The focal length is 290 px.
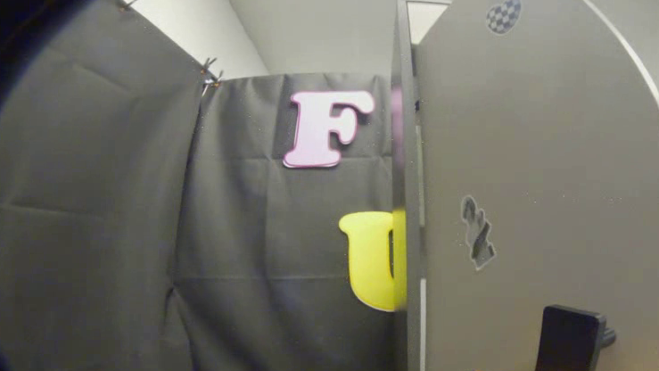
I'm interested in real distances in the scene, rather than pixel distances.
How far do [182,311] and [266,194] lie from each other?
1.647ft

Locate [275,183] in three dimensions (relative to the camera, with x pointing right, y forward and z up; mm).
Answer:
(-174, 902, 12)

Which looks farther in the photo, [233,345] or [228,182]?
[228,182]

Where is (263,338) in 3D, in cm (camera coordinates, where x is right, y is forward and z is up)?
(-22.1, 72.2, -49.7)

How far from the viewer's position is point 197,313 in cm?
73.6

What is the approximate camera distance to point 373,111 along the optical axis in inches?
39.25

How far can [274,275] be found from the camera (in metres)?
0.793

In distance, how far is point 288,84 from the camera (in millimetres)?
1050

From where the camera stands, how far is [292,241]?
0.832m

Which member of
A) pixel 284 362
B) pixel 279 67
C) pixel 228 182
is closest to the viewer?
pixel 284 362

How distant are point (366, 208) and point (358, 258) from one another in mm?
178

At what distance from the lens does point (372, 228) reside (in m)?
0.802

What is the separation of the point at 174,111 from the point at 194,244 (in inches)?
20.66

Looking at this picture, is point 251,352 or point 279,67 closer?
point 251,352

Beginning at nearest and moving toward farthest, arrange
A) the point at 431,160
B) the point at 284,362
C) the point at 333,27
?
the point at 431,160 < the point at 284,362 < the point at 333,27

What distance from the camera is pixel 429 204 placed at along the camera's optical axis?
0.308 metres

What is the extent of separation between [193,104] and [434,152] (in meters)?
0.987

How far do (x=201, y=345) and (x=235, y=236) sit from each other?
410 mm

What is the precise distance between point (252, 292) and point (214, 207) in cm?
32.3

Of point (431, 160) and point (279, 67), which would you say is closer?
point (431, 160)

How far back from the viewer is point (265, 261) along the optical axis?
2.650 feet

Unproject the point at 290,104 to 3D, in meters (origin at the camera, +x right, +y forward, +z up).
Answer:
(-0.152, 1.012, 0.339)

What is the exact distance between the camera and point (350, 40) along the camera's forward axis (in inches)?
88.94
